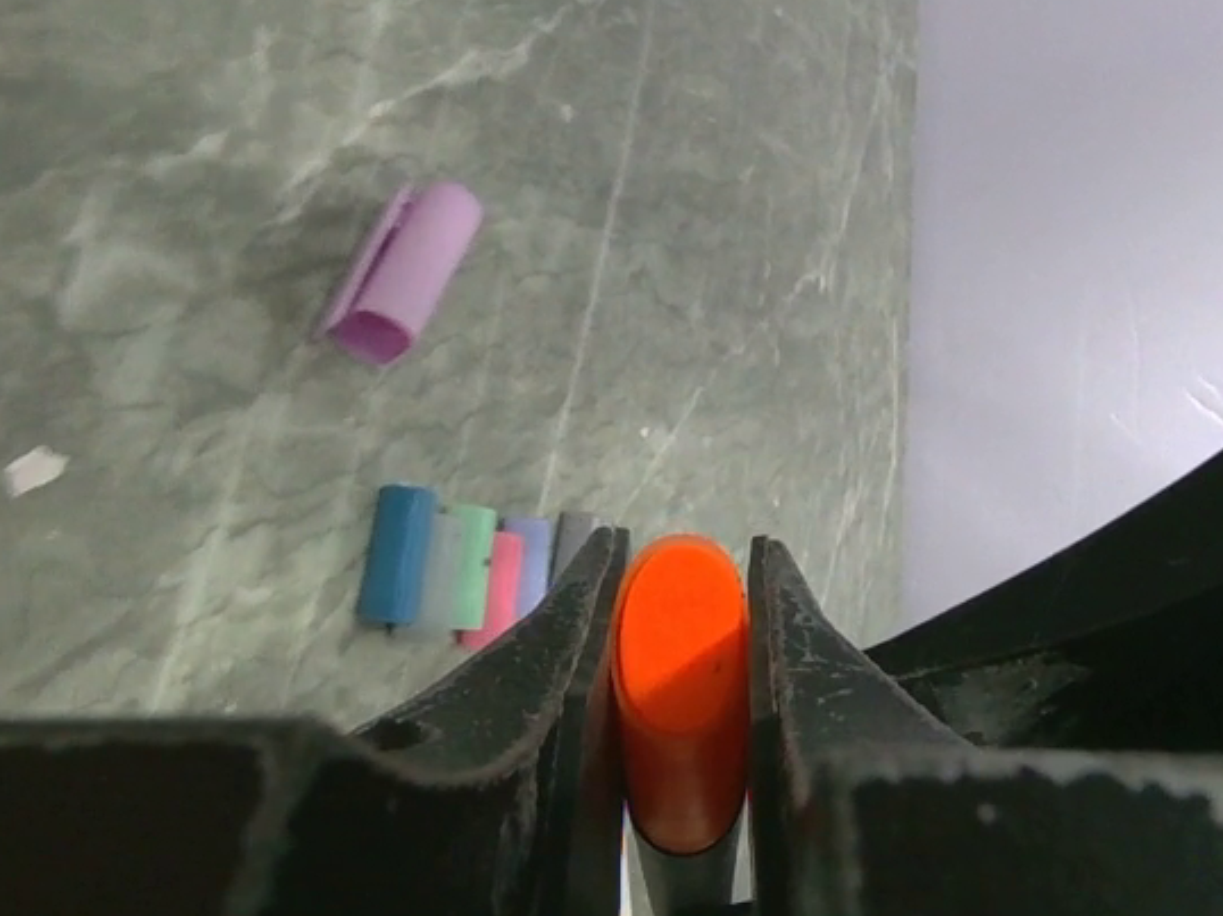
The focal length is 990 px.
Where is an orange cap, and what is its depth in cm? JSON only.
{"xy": [680, 662], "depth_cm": 10.6}
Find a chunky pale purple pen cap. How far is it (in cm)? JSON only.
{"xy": [378, 312], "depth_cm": 19.5}
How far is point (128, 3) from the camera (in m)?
0.165
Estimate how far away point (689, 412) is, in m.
0.372
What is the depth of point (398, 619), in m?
0.216
